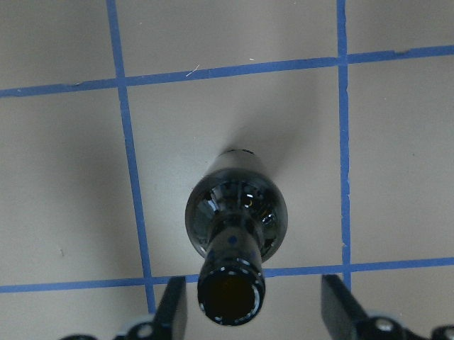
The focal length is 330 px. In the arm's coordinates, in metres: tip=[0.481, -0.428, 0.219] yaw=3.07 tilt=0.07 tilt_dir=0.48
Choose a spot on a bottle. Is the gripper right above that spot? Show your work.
Bottle: pixel (235, 217)
Spot straight below the gripper: (253, 290)
Gap right in the image ≈ -0.010 m
Gap up in the image ≈ 0.025 m
Image right, in the arm's axes = (cos(yaw), sin(yaw)) = (cos(3.07), sin(3.07)) = (-0.997, 0.072)
Image up, in the arm's axes = (-sin(yaw), cos(yaw)) = (-0.072, -0.997)
Move = gap right × image right + gap up × image up = -0.010 × (-0.997, 0.072) + 0.025 × (-0.072, -0.997) = (0.008, -0.026) m
Target = tip + move = (0.481, -0.428) + (0.008, -0.026) = (0.489, -0.454) m
Length of the move = √(0.008² + (-0.026)²) = 0.027 m
Lined up (within 0.02 m)? 0.027 ≥ 0.02, so no
